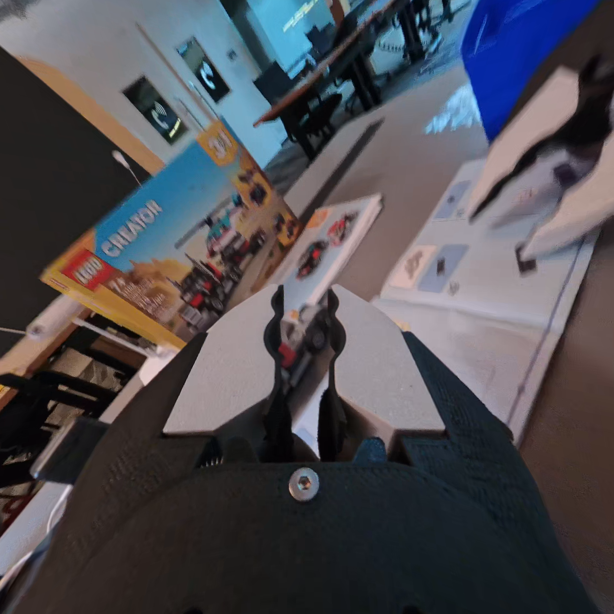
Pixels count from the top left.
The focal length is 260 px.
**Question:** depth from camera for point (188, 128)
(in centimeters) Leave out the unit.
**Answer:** 402.7

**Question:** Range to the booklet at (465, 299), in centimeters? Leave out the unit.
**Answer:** 19.0

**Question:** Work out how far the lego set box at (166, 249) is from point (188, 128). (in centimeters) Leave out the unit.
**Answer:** 492.9

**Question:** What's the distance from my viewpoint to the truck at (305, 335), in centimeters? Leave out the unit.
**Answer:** 23.9

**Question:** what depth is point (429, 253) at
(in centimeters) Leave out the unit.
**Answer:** 23.8

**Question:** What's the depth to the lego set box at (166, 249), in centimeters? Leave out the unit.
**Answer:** 29.2

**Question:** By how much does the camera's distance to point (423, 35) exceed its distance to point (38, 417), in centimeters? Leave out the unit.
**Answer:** 188.1

